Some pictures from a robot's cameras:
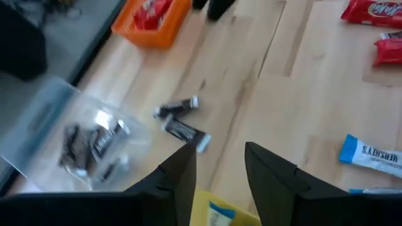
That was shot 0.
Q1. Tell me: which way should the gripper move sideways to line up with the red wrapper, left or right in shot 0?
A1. right

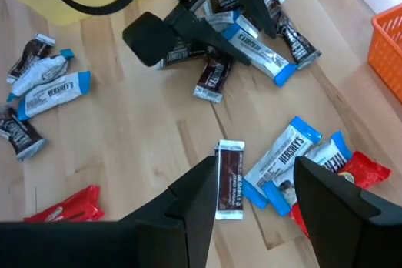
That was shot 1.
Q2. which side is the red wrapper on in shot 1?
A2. left

